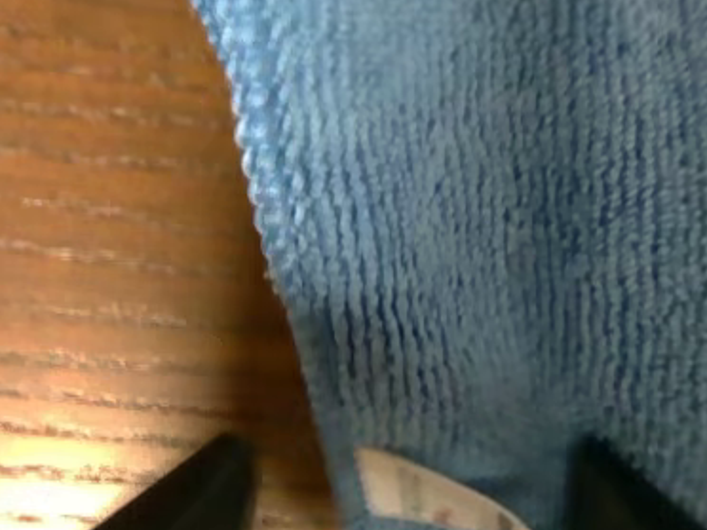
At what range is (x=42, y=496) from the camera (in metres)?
0.100

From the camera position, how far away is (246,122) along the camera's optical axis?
3.57 inches

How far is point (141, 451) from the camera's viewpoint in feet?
0.332

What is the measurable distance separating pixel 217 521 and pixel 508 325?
0.154 feet

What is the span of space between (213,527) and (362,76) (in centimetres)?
6.1

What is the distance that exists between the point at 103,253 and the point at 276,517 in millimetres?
51

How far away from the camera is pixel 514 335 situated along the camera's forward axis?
0.295ft

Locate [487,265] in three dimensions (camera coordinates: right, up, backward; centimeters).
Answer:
(2.0, 0.0, -8.9)

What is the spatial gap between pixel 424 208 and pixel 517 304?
0.020m

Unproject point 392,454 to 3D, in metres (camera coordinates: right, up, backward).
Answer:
(0.006, -0.029, -0.095)

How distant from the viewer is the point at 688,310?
0.087 metres

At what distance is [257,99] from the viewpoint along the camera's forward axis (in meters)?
0.090

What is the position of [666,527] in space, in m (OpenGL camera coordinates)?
(0.033, -0.028, -0.063)

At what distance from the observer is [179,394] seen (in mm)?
101

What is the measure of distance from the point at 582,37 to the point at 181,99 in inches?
2.43

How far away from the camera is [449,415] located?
92 millimetres

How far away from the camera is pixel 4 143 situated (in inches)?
3.86
